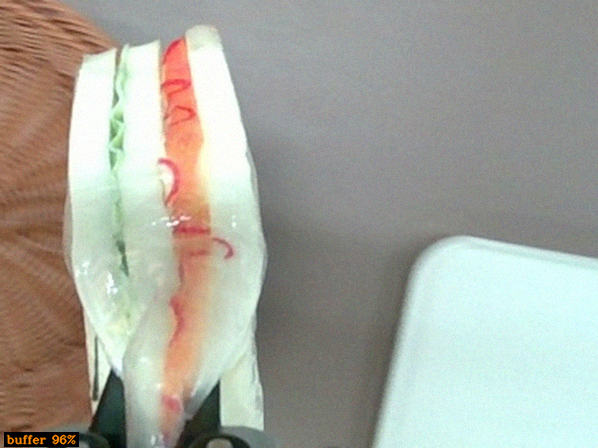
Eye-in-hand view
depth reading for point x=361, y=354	444 millimeters
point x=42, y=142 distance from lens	381 millimeters
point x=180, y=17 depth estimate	392 millimeters
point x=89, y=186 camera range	154 millimeters
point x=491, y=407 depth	458 millimeters
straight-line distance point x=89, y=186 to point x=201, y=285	39 millimeters
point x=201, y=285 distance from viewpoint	144 millimeters
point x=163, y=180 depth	153 millimeters
